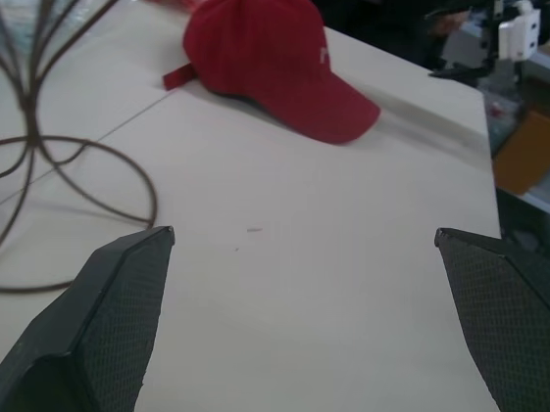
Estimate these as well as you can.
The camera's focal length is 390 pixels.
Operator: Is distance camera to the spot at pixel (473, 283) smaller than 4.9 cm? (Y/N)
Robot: N
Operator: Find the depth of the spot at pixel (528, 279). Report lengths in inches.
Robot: 2.7 in, roughly.
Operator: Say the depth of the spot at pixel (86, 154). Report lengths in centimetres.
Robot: Depth: 31.2 cm.
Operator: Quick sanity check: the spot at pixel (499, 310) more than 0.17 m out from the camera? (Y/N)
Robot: N
